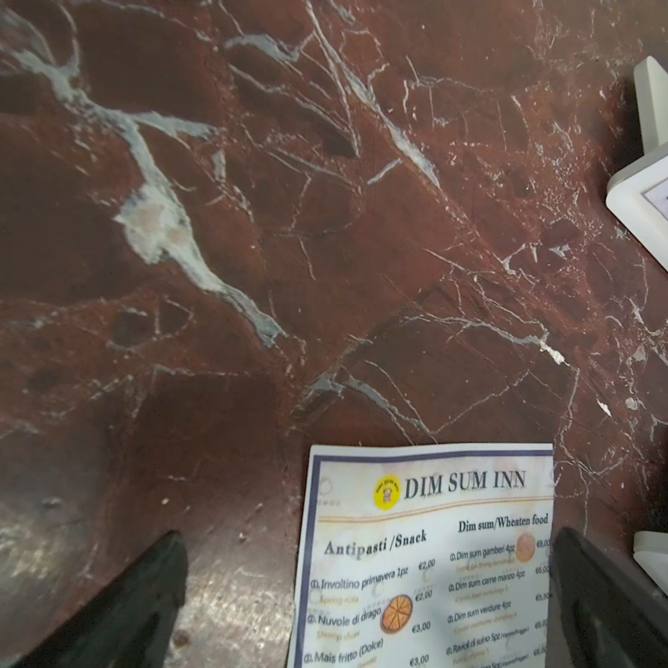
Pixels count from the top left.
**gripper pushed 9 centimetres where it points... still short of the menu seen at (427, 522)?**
no

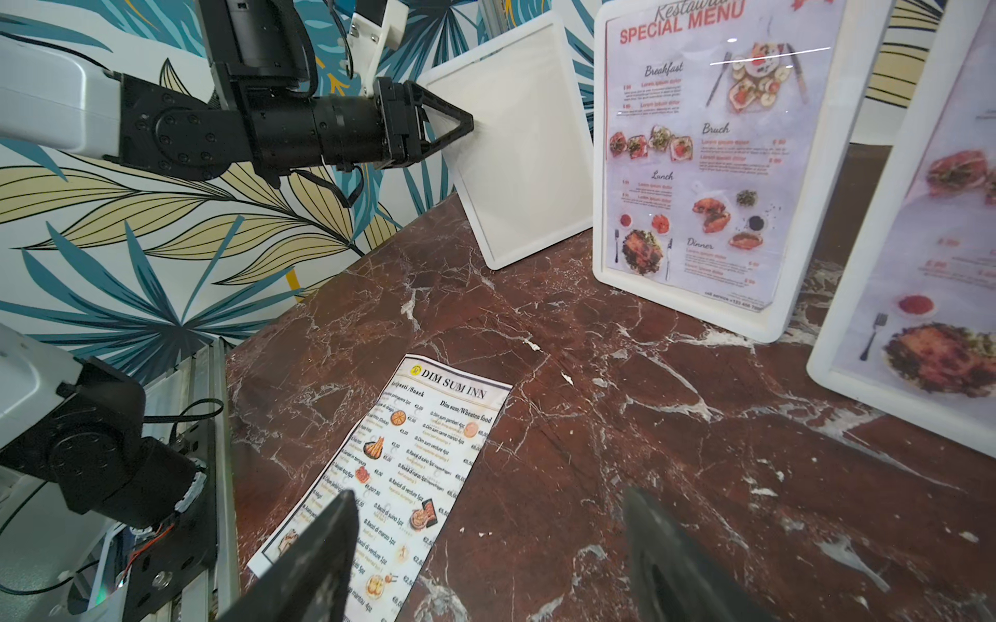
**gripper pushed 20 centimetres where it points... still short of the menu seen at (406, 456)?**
no

